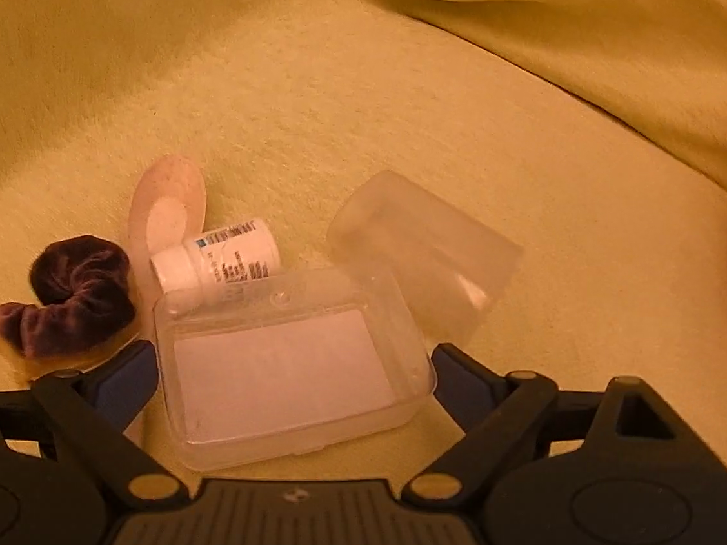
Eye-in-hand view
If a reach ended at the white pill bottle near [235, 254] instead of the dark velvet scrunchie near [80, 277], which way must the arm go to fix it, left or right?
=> Left
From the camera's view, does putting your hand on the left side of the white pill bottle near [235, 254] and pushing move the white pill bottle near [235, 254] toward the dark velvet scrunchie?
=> No
